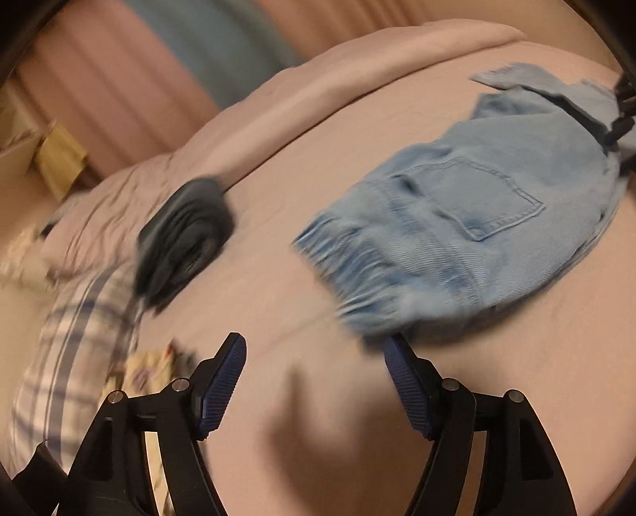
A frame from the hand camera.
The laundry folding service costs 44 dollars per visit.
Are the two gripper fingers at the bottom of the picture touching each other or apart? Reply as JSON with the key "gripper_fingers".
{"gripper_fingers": "apart"}
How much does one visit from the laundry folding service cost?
44 dollars
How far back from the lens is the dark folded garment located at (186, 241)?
About 29.5 cm.
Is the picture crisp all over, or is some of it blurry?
Some of it is blurry, especially the background towards the top left.
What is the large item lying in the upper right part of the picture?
It is a light blue denim garment with a pocket.
